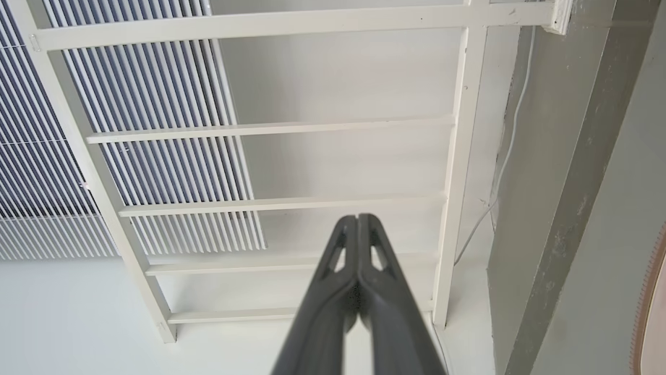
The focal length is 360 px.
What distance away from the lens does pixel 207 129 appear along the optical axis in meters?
0.788

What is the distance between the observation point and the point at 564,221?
702 mm

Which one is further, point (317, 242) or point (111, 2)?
point (317, 242)

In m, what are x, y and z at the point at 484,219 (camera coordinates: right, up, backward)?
(0.473, -0.102, -1.087)

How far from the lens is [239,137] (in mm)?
841

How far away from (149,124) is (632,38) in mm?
951

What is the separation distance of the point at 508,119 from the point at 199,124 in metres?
0.768

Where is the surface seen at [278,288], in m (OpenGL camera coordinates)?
(-0.169, -0.317, -1.103)

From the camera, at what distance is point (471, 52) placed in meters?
0.675

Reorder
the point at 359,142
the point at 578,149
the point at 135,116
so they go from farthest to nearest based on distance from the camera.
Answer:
1. the point at 359,142
2. the point at 135,116
3. the point at 578,149

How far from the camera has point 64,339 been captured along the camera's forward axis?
1130 millimetres

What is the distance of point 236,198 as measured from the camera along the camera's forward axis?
929 millimetres

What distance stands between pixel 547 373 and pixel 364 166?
74.6 cm

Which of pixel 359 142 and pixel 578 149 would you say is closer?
pixel 578 149

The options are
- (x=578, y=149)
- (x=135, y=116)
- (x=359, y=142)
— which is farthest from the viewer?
(x=359, y=142)

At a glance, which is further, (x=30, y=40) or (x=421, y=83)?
(x=421, y=83)

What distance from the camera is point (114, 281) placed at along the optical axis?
46.61 inches

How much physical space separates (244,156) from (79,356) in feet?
2.894

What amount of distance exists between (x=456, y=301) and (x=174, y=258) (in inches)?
34.34

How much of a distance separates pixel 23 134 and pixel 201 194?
0.530 metres

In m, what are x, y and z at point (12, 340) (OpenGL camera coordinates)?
(-1.051, -0.501, -1.136)

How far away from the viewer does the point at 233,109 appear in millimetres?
816

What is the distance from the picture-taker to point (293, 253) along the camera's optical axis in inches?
45.92
